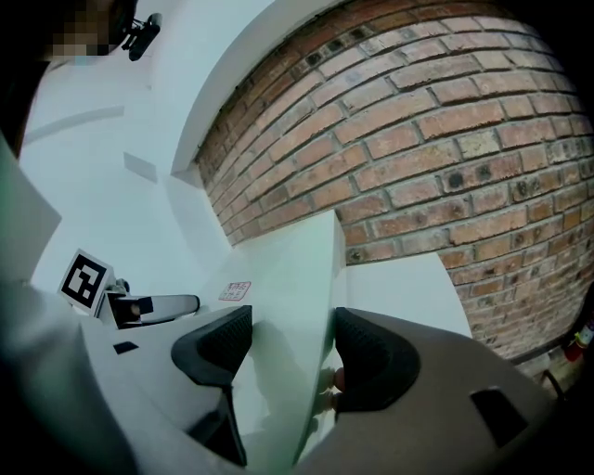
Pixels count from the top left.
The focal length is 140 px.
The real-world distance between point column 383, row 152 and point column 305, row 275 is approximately 11.8 inches.
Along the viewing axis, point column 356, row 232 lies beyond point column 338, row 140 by 2.3 inches.
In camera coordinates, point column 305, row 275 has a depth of 4.3 inches.
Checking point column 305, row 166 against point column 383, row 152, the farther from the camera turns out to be point column 305, row 166.
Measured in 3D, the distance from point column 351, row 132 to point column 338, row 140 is 1.4 inches.
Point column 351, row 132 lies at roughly 10.0 inches from the camera.
